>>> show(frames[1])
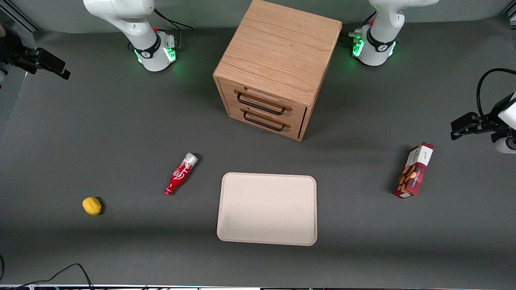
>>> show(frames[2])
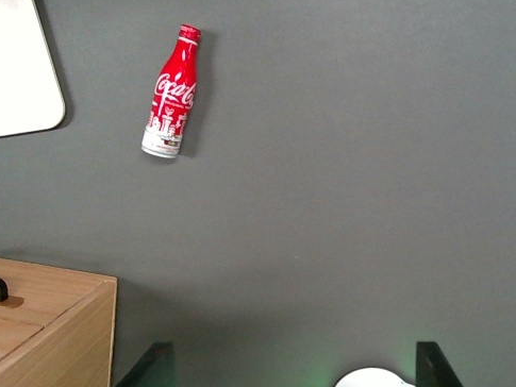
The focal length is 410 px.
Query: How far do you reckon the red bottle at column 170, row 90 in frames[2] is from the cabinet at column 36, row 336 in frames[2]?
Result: That's roughly 368 mm.
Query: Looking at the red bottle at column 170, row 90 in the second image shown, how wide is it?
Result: The red bottle at column 170, row 90 in the second image shown: about 54 mm.
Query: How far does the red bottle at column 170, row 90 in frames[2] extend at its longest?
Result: Looks like 190 mm.
